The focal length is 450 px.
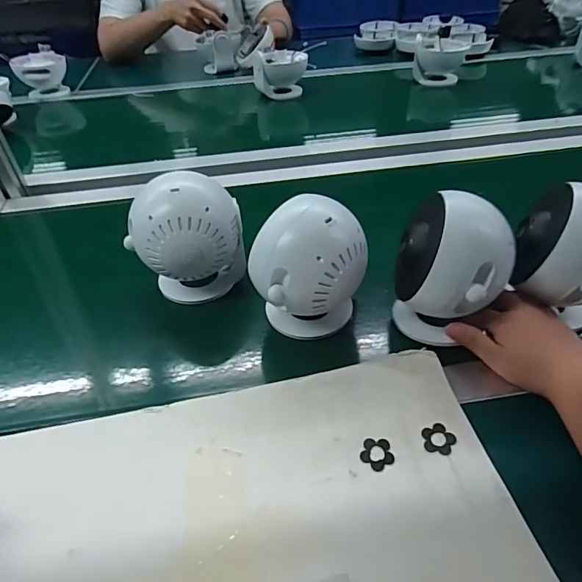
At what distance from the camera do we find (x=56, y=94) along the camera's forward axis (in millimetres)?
1078

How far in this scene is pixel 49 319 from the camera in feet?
2.77

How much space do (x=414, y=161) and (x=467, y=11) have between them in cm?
189.1

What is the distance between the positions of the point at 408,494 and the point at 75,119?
46.14 inches

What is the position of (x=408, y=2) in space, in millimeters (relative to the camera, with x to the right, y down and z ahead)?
(582, -1424, 2216)

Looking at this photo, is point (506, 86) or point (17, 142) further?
point (506, 86)

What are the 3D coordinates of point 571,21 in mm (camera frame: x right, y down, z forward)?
(799, -767, 1278)

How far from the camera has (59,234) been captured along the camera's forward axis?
0.84m

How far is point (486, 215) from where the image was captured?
399 mm

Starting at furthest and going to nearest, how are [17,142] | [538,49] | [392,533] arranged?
[538,49]
[17,142]
[392,533]

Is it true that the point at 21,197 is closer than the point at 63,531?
No

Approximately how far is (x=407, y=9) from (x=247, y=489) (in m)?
2.53

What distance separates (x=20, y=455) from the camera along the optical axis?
0.37 meters

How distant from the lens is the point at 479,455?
13.92 inches

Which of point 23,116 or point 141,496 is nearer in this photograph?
point 141,496

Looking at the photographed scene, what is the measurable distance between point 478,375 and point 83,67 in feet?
4.25

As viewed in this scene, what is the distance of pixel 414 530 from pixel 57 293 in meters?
0.78

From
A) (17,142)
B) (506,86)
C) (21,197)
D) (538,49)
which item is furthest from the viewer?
(506,86)

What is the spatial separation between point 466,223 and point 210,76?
3.334 feet

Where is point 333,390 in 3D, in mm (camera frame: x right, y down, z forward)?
(38, 89, 401)

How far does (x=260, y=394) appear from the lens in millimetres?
398

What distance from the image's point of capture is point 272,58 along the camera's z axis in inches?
38.42

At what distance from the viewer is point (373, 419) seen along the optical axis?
1.250 ft
